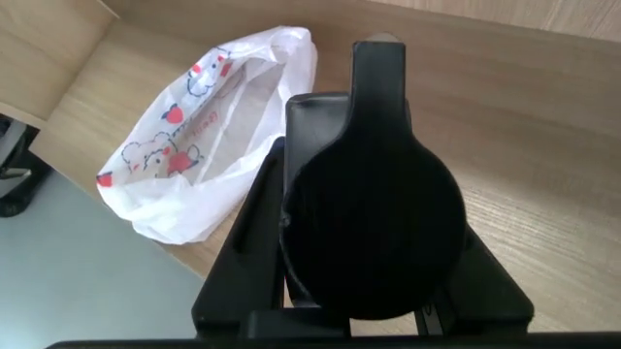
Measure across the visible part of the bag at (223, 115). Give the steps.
True size ≈ 33.8 cm
Edges: (135, 230), (291, 27)
Size in the image = √((291 − 135)² + (230 − 27)²) = 256 px
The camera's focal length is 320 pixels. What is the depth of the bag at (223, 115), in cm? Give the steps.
Depth = focal length × true size ÷ size in the image = 320 × 33.8 ÷ 256 = 42.2 cm
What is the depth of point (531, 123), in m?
0.362
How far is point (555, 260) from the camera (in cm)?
31.4
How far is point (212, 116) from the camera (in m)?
0.505
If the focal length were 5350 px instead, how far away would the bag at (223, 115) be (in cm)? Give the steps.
Depth = focal length × true size ÷ size in the image = 5350 × 33.8 ÷ 256 = 706.4 cm
